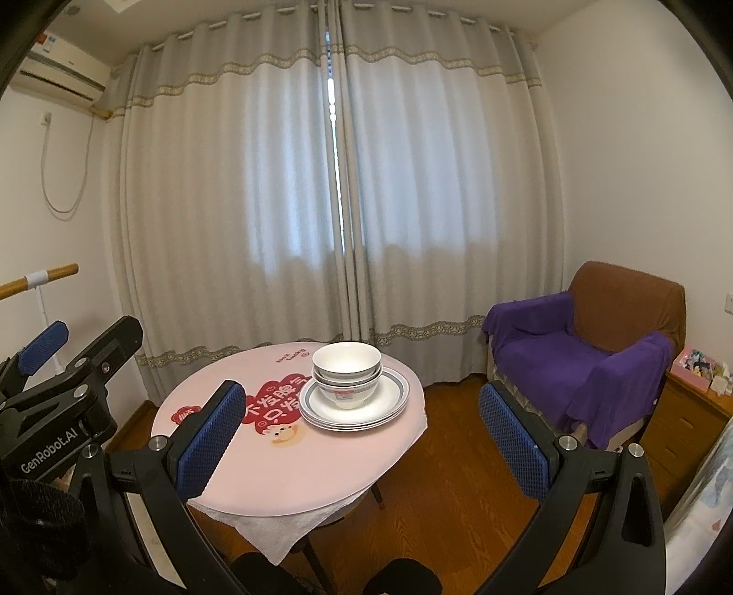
Operator: which of point (468,494) and the bowls @ (347,373) does the camera see from farther away
Robot: Point (468,494).
Operator: what depth is point (147,304) at
Use meters.
Robot: 1.255m.
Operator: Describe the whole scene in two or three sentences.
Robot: A room with a wooden floor has a round table in front of closed, light-coloured curtains, with white bowls and plates stacked on its pink cover. An armchair draped in purple and brown covers sits on the right beside a small wooden cabinet. Black gripper parts with blue textured pads are visible in the foreground, and an air conditioner is mounted high on the left wall.
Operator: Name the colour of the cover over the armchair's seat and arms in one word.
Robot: Purple
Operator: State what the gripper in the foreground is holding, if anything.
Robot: Nothing; its jaws are open and empty.
Operator: Judge whether the stacked plates @ (355,403) lies more than 0.97m away from the camera. Yes or no?
Robot: No.
